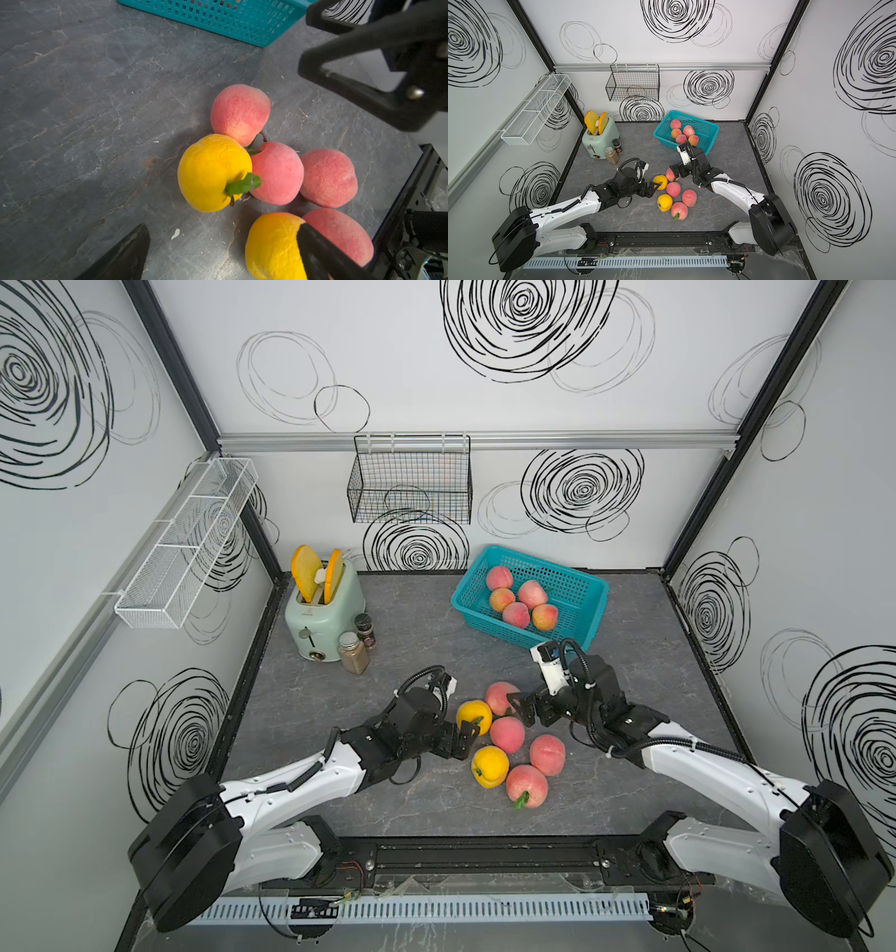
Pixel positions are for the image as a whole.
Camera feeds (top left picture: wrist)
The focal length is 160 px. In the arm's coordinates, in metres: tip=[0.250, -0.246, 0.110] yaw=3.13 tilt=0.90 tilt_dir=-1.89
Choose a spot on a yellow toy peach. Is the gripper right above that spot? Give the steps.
Yellow toy peach: at (215, 173)
Going straight down, the gripper lands at: (191, 219)
Offset right in the image ≈ 0.007 m
Offset up in the image ≈ 0.039 m
Image right, in the arm's axes = (cos(yaw), sin(yaw)) = (cos(3.13), sin(3.13)) = (-1.000, 0.012)
Image up, in the arm's axes = (-sin(yaw), cos(yaw)) = (-0.012, -1.000)
Move = offset right · image right + offset up · image up = 0.007 · (-1.000, 0.012) + 0.039 · (-0.012, -1.000) = (-0.007, -0.039) m
Target = tip + move = (0.250, -0.246) + (-0.007, -0.039) = (0.243, -0.285) m
Length of the move = √((-0.007)² + (-0.039)²) = 0.040 m
Lined up (within 0.02 m)? 0.040 ≥ 0.02, so no
